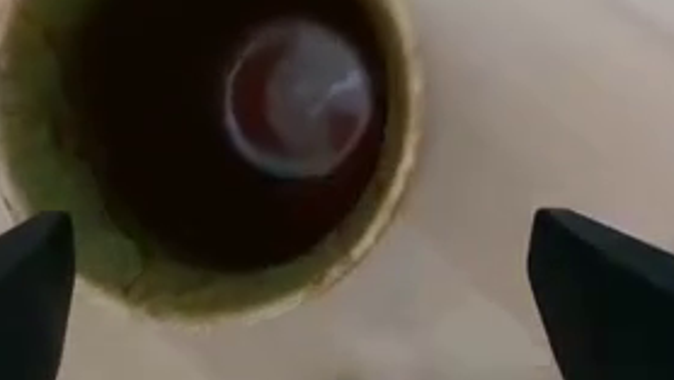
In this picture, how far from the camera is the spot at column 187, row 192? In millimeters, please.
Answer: ~232 millimeters.
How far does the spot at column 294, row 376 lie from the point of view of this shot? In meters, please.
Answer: ~0.287 meters.
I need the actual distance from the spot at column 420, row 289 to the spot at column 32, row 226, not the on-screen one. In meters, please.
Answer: ~0.195 meters.
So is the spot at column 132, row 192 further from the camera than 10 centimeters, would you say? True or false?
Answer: True.
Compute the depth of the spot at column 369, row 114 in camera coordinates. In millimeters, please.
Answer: ~261 millimeters.
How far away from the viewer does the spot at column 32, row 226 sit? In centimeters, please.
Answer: ~9.4 centimeters.
